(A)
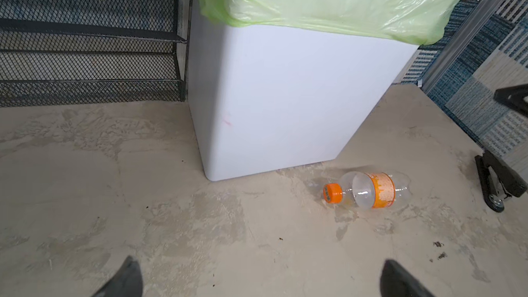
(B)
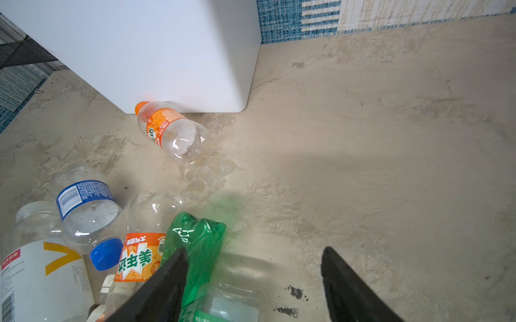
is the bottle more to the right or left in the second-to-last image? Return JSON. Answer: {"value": "right"}
